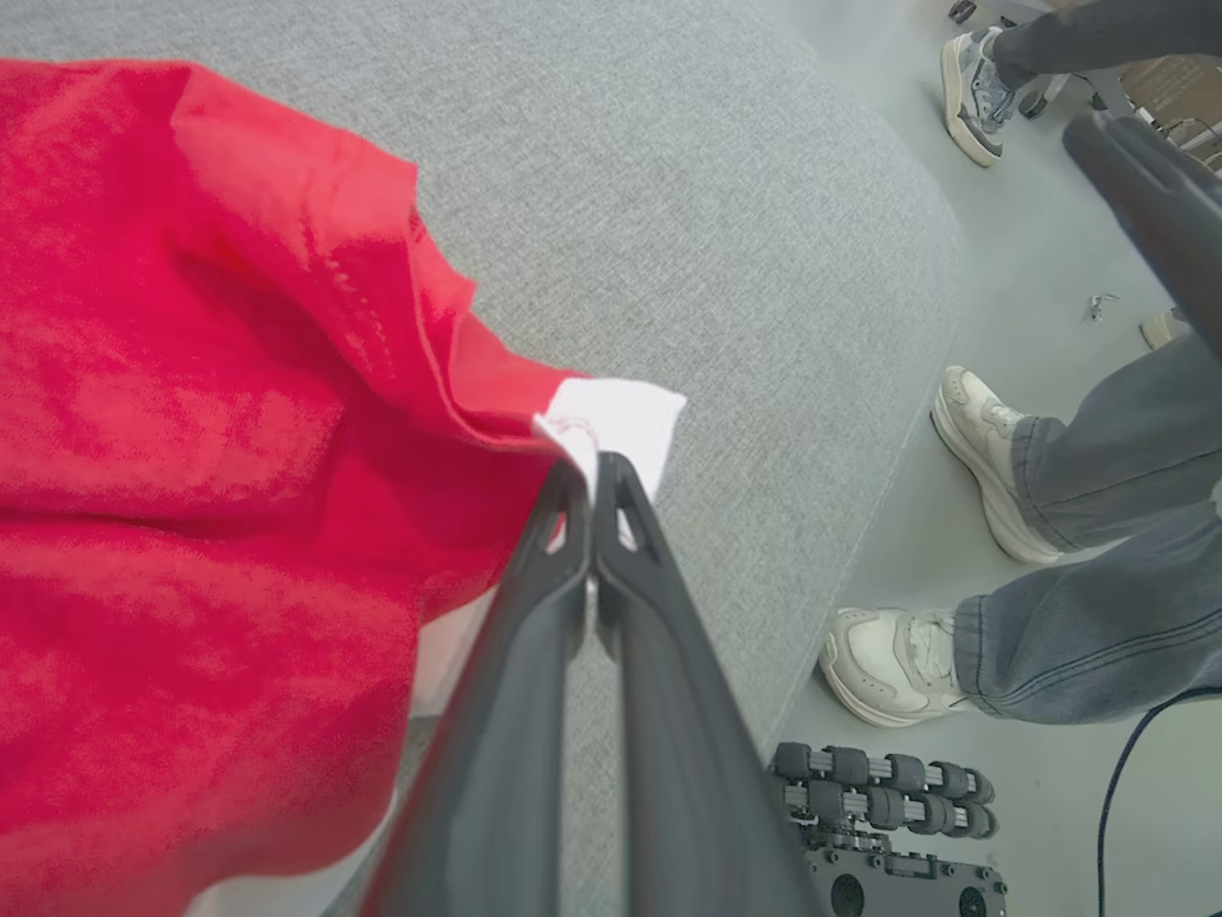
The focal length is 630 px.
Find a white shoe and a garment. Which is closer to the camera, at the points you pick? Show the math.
White shoe: at (886, 647), depth ≈ 58.5 cm
Garment: at (1158, 619), depth ≈ 47.0 cm
Comparison: 47.0 < 58.5
Closer: garment
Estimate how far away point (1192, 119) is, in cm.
196.7
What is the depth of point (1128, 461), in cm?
64.0
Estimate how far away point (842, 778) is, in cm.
37.3
